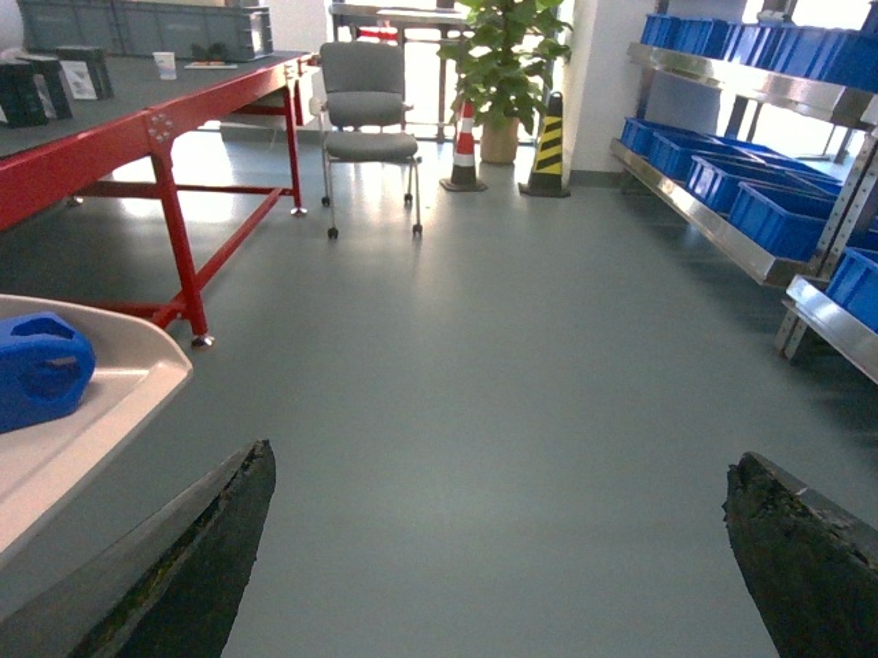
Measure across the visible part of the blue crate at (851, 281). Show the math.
Actual size ≈ 19.8 cm
Edges: (851, 247), (851, 313)
Apparent size = 313 - 247 = 66 px
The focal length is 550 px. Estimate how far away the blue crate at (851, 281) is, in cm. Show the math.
Distance from the camera = focal length × actual size / apparent size = 550 × 19.8 / 66 = 165.0 cm
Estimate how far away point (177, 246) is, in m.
1.78
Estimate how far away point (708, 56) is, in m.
2.53
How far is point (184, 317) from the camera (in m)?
1.94
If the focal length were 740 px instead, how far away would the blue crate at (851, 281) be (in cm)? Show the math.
Distance from the camera = focal length × actual size / apparent size = 740 × 19.8 / 66 = 222.0 cm
